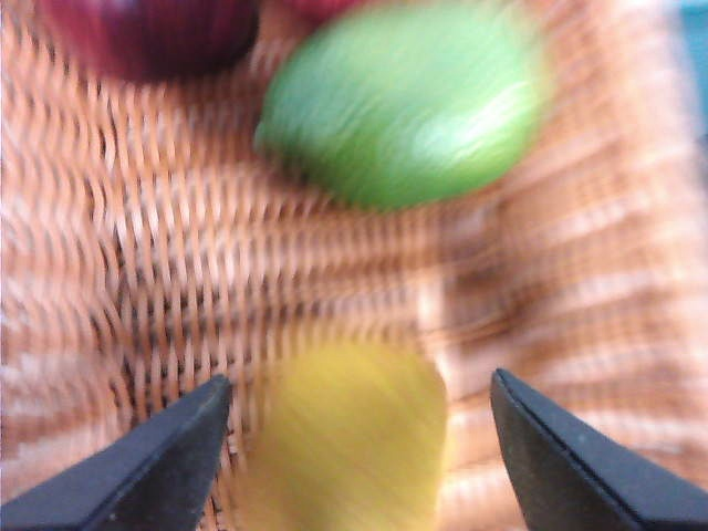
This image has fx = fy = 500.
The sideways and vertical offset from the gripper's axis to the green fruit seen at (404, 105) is 1.0 cm to the right and 6.4 cm up.
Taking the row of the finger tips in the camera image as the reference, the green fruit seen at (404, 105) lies above it.
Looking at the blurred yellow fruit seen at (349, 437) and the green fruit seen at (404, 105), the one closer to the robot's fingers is the blurred yellow fruit.
